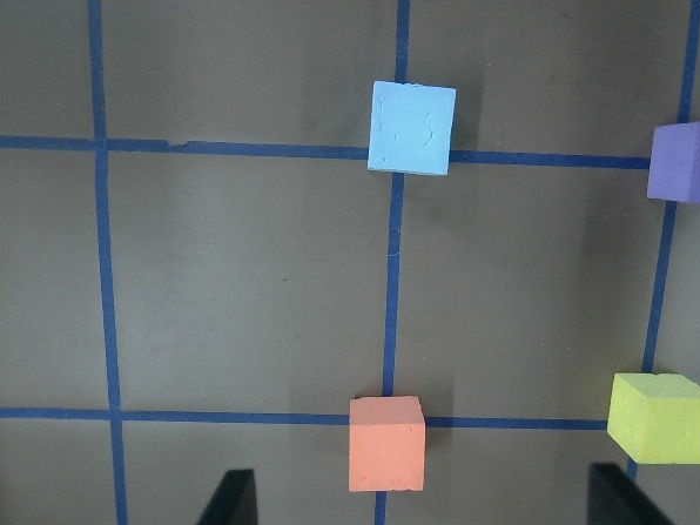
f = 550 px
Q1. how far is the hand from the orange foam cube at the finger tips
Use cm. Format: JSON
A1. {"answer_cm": 28.1}

